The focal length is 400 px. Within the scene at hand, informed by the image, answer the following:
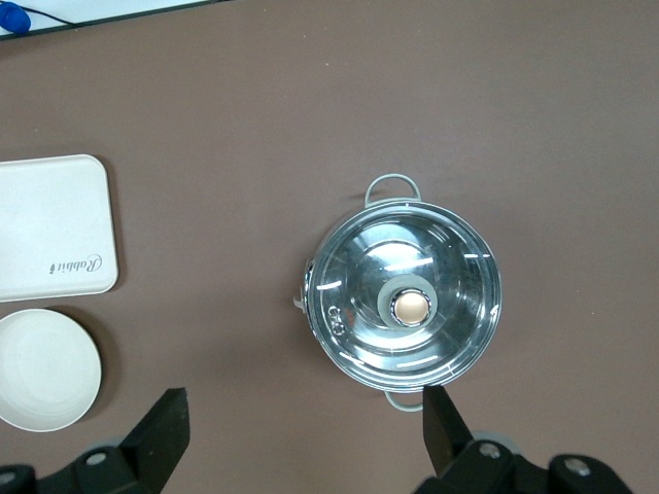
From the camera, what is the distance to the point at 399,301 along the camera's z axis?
0.447 meters

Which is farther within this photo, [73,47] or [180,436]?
[73,47]

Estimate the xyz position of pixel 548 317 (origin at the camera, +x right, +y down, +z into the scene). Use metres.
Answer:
(0.342, 0.109, 0.625)

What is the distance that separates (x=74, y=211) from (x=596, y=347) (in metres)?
0.859

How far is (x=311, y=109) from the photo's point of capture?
61.3cm

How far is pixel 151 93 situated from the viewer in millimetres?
617

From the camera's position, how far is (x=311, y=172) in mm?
620

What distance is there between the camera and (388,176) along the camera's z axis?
22.68 inches

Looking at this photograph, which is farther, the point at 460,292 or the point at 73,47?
the point at 73,47

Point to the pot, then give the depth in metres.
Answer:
(412, 303), 0.445 metres

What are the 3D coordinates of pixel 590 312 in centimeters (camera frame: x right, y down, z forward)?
(40.8, 10.1, 62.3)

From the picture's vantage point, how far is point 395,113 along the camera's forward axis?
611mm

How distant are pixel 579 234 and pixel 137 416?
0.768 meters

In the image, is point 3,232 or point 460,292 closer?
point 460,292

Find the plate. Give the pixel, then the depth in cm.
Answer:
(46,368), 64.7 cm

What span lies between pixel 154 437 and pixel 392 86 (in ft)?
1.949

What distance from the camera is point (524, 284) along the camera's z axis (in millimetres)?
623

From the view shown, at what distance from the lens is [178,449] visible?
13.9cm

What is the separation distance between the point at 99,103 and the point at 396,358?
0.598 m
